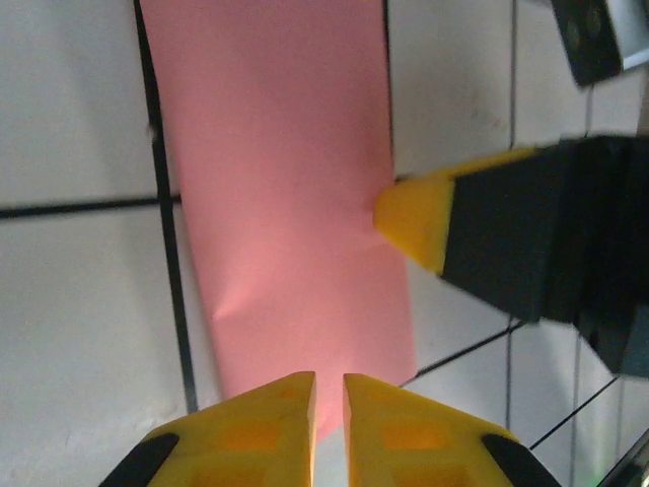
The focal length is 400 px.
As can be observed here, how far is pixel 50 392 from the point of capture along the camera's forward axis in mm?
115

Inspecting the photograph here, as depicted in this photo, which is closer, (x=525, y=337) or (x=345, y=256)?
(x=345, y=256)

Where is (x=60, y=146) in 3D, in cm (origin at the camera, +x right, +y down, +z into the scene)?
(-7.3, -2.7, 11.0)

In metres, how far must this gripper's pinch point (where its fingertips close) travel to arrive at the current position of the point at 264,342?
0.065

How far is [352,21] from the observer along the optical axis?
0.529ft

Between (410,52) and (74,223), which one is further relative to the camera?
(410,52)

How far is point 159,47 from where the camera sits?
122 mm

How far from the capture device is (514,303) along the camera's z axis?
0.435 feet

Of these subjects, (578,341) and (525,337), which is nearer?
(525,337)

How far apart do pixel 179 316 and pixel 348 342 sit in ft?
0.250

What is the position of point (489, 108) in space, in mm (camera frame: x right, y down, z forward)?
(92, -76, 219)

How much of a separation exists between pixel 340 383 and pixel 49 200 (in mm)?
130

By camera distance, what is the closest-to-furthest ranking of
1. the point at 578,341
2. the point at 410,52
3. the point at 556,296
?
the point at 556,296 → the point at 410,52 → the point at 578,341

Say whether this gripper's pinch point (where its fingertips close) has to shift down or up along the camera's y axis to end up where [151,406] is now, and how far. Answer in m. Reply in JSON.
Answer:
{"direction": "down", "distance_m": 0.019}

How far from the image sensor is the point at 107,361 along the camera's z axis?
0.123 m

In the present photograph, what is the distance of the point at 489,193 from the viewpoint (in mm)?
127

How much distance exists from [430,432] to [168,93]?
0.387ft

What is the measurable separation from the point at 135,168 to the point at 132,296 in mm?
40

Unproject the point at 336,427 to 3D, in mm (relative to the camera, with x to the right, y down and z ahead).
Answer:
(6, 81, 178)

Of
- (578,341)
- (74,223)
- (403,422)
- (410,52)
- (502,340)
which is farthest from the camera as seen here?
(578,341)

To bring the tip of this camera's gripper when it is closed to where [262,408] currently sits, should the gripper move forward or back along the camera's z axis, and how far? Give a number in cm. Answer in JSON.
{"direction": "back", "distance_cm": 2.1}

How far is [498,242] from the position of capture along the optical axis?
130mm

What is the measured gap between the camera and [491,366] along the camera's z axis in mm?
248

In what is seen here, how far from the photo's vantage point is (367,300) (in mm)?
182

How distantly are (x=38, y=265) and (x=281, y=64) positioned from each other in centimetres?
10.2

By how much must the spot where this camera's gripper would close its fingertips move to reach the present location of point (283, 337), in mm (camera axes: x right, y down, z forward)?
(-17, 2, 64)

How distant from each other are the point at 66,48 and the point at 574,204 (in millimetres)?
156
